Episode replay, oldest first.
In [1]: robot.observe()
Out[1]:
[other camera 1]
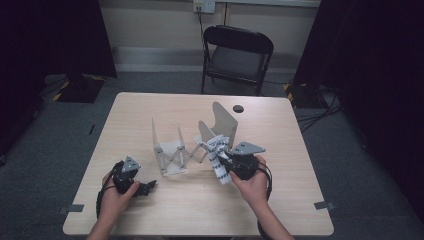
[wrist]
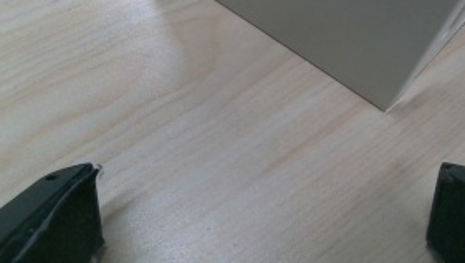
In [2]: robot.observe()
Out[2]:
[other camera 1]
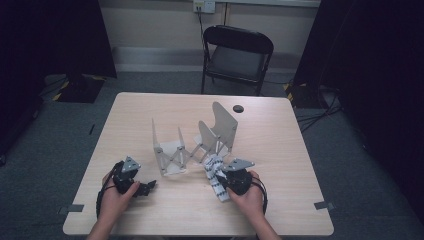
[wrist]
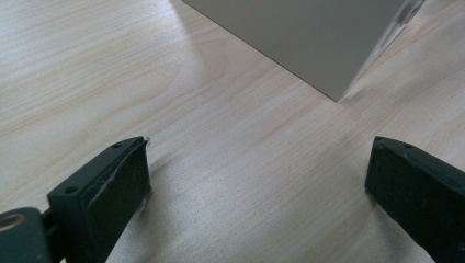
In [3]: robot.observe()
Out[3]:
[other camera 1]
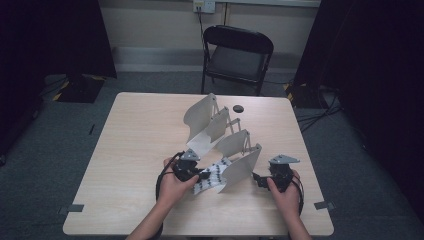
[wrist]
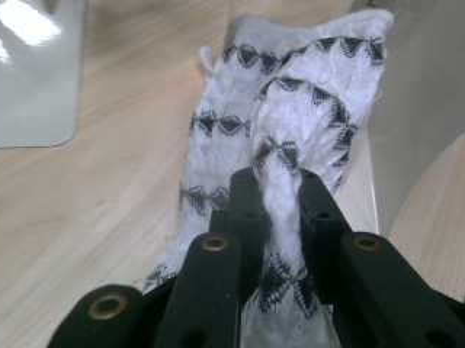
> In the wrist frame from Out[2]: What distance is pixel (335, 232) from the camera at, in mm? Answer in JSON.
{"estimate_mm": 92}
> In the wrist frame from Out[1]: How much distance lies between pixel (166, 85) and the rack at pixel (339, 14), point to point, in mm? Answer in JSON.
{"estimate_mm": 60}
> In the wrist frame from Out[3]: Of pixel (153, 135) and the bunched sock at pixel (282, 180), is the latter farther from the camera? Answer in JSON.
{"estimate": false}
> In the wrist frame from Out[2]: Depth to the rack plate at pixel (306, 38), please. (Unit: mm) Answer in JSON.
{"estimate_mm": 106}
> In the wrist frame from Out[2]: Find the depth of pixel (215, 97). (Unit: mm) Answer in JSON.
{"estimate_mm": 121}
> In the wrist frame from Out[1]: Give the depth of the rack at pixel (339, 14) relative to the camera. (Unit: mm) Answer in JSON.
{"estimate_mm": 108}
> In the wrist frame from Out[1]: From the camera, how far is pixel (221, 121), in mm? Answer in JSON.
{"estimate_mm": 118}
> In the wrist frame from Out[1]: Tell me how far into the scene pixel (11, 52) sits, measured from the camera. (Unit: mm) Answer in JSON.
{"estimate_mm": 132}
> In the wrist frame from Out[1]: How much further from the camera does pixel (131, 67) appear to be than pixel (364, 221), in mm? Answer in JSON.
{"estimate_mm": 28}
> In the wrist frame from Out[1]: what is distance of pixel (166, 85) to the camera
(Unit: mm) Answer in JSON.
{"estimate_mm": 126}
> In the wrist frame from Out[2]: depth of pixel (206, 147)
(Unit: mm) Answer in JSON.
{"estimate_mm": 108}
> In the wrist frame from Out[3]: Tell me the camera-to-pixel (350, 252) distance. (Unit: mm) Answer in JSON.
{"estimate_mm": 67}
